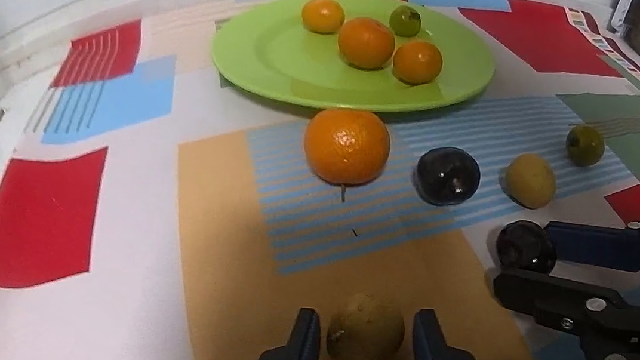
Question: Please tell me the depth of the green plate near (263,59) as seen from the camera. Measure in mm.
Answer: Depth: 240 mm.

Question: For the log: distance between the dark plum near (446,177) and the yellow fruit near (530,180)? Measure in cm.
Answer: My estimate is 4.7 cm.

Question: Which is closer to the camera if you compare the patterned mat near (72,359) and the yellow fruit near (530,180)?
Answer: The patterned mat is nearer.

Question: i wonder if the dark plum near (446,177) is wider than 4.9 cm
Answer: No

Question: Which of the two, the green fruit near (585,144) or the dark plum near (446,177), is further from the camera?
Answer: It's the green fruit.

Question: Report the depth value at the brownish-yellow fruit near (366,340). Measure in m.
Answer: It's 0.112 m away.

